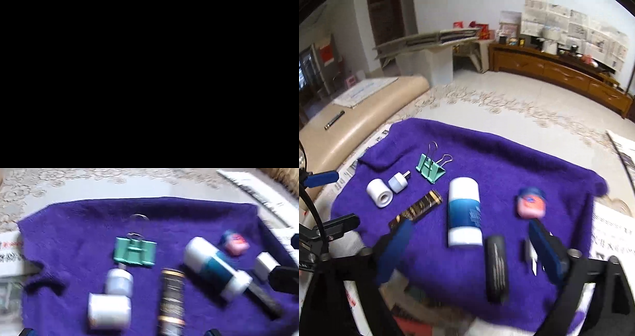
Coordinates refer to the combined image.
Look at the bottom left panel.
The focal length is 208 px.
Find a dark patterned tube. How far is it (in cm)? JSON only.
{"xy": [172, 305], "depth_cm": 18.8}
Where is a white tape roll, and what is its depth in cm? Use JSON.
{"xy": [109, 316], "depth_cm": 16.1}
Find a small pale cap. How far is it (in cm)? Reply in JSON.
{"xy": [120, 281], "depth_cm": 18.7}
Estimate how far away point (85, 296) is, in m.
0.198
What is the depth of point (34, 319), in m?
0.146
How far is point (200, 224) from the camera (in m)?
0.292
